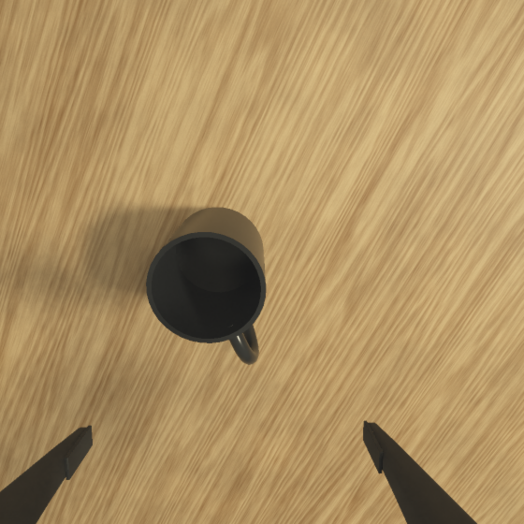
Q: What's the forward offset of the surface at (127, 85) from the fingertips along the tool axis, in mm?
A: ~134 mm.
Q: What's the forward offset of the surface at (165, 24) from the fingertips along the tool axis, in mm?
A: ~128 mm.
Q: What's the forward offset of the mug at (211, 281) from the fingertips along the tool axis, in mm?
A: ~153 mm.
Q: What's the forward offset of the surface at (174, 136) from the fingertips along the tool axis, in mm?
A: ~139 mm.
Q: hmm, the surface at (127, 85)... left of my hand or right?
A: Left.
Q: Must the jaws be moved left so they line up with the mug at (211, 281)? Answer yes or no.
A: Yes.
